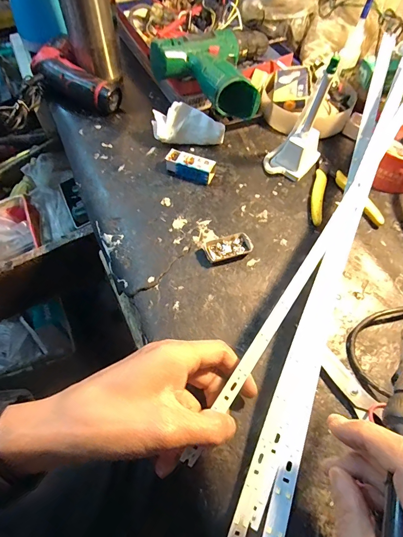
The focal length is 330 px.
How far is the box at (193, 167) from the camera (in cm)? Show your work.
Edge pixels: (165, 159), (214, 175)
Physical size ≈ 6.5 cm
Size in pixels = √((214 − 165)² + (175 − 159)²) = 52 px
Distance = focal length × physical size ÷ size in pixels = 330 × 6.5 ÷ 52 = 41.2 cm
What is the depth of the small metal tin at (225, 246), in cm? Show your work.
Edge pixels: (205, 254), (251, 242)
Physical size ≈ 5.2 cm
Size in pixels = √((251 − 205)² + (254 − 242)²) = 48 px
Distance = focal length × physical size ÷ size in pixels = 330 × 5.2 ÷ 48 = 35.8 cm
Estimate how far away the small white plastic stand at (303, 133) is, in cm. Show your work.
Edge pixels: (339, 58), (264, 170)
Physical size ≈ 16.2 cm
Size in pixels = √((339 − 264)² + (170 − 58)²) = 135 px
Distance = focal length × physical size ÷ size in pixels = 330 × 16.2 ÷ 135 = 39.6 cm
